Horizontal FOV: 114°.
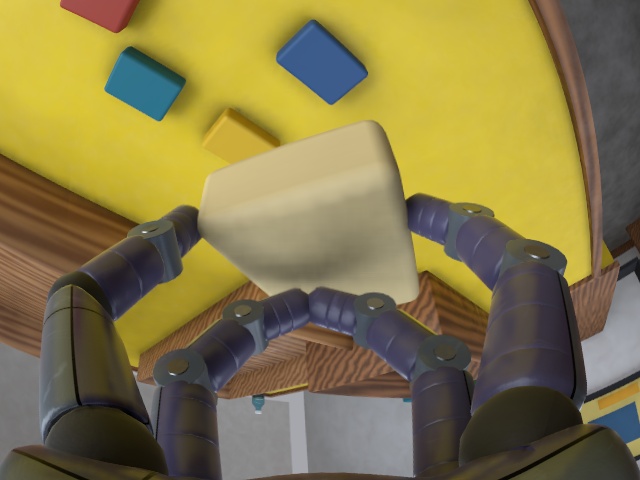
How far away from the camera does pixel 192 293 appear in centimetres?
109.3

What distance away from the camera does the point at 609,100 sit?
146.2cm

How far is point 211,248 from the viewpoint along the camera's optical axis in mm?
883

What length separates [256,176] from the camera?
131 millimetres

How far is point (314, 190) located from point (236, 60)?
471 millimetres

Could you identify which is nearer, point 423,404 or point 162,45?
point 423,404

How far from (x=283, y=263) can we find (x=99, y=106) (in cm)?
59.9

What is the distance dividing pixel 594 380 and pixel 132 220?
4958mm

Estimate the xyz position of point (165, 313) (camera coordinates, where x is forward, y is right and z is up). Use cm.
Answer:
(122.8, -65.4, -31.1)

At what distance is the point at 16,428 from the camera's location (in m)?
3.634

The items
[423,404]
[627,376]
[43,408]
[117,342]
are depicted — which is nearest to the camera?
[43,408]

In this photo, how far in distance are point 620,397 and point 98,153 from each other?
5071 mm

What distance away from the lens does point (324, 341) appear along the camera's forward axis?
1.057m

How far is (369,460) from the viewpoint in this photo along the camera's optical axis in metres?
4.706

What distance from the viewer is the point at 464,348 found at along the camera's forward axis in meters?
0.108

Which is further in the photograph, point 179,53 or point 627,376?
point 627,376

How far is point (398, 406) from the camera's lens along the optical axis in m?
4.852

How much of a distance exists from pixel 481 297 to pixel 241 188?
1.437 m

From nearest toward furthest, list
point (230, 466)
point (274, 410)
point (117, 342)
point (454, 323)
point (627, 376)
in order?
point (117, 342)
point (454, 323)
point (627, 376)
point (230, 466)
point (274, 410)

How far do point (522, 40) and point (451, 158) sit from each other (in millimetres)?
313

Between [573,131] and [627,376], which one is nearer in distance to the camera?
[573,131]

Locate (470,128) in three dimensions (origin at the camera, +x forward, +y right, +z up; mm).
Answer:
(604, 320, 237)

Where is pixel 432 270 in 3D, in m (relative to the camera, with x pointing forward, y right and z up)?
(1.071, 0.393, -0.106)
